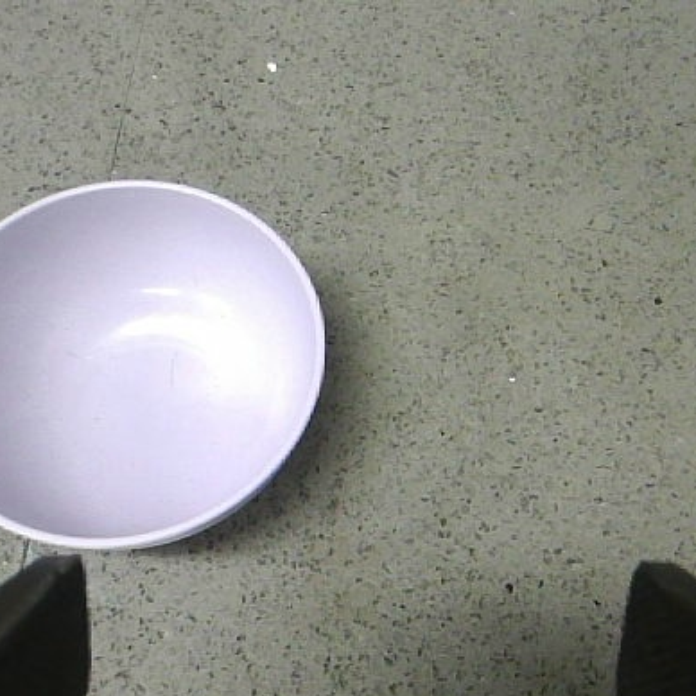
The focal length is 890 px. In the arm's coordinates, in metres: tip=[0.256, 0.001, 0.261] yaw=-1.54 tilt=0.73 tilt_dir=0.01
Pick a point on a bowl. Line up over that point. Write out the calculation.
Bowl: pixel (119, 354)
Where the gripper would land: (331, 694)
Offset right in the image ~ -0.083 m
Offset up in the image ~ 0.122 m
Image right, in the arm's axes = (cos(yaw), sin(yaw)) = (cos(-1.54), sin(-1.54)) = (0.031, -1.000)
Image up, in the arm's axes = (-sin(yaw), cos(yaw)) = (1.000, 0.031)
Move = offset right * image right + offset up * image up = -0.083 * (0.031, -1.000) + 0.122 * (1.000, 0.031) = (0.119, 0.087) m
Target = tip + move = (0.256, 0.001) + (0.119, 0.087) = (0.375, 0.088) m
Length of the move = sqrt(0.119**2 + 0.087**2) = 0.147 m
Already lined up (within 0.02 m)? 0.147 >= 0.02, so no
